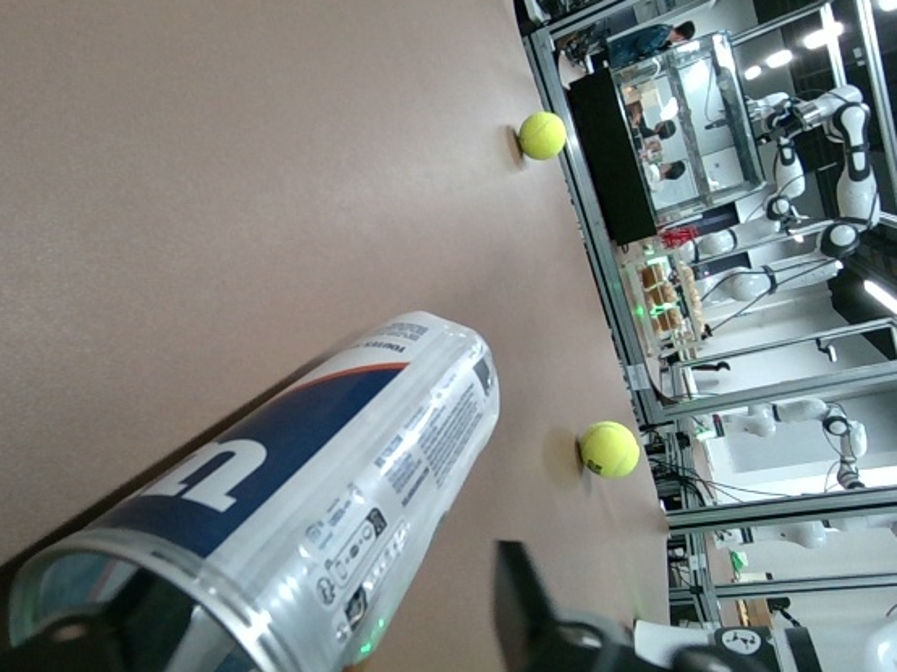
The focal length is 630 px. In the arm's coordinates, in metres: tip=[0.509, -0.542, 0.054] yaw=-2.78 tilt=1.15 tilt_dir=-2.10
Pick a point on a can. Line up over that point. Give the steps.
Can: pixel (255, 574)
Going straight down, the gripper lands at: (344, 584)
Offset right in the picture ≈ -0.041 m
Offset up in the picture ≈ -0.005 m
Picture right, in the arm's axes = (cos(yaw), sin(yaw)) = (cos(-2.78), sin(-2.78)) = (-0.935, -0.354)
Picture up, in the arm's axes = (-sin(yaw), cos(yaw)) = (0.354, -0.935)
Move = offset right × picture right + offset up × picture up = -0.041 × (-0.935, -0.354) + (-0.005) × (0.354, -0.935) = (0.037, 0.019) m
Goal = tip + move = (0.509, -0.542) + (0.037, 0.019) = (0.546, -0.523) m
Length of the move = √(0.037² + 0.019²) = 0.042 m
Lined up already (within 0.02 m)? 0.042 ≥ 0.02, so no
